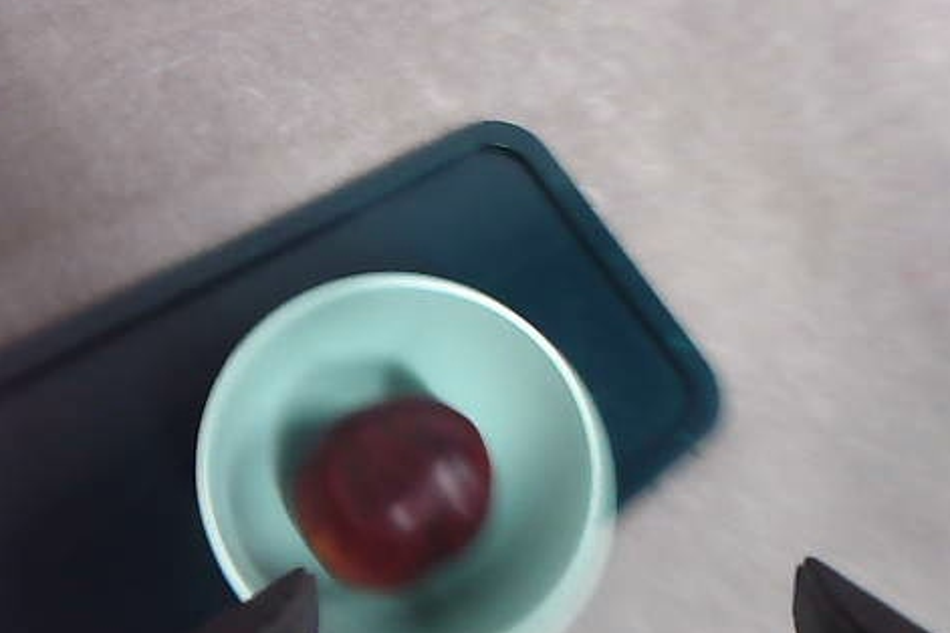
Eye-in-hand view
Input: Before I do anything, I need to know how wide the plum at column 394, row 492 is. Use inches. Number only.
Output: 2.5
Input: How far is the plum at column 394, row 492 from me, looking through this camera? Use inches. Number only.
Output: 11.3
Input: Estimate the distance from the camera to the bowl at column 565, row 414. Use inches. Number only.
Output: 12.0
